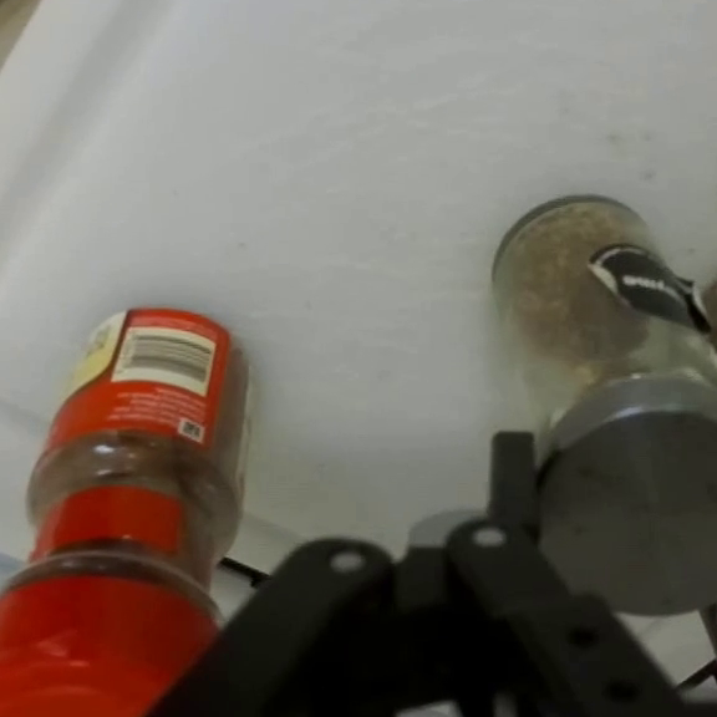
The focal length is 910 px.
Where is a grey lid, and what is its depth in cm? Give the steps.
Location: (656, 483)
Opposite edges: (660, 377), (660, 614)
Size in the image = 614 - 377 = 237 px
Physical size ≈ 4.4 cm
Depth = focal length * physical size / size in the image = 910 * 4.4 / 237 = 16.9 cm
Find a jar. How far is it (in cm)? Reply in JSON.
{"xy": [97, 624], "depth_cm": 15.1}
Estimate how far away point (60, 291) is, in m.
0.225
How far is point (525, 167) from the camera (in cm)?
22.0
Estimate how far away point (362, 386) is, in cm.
25.3
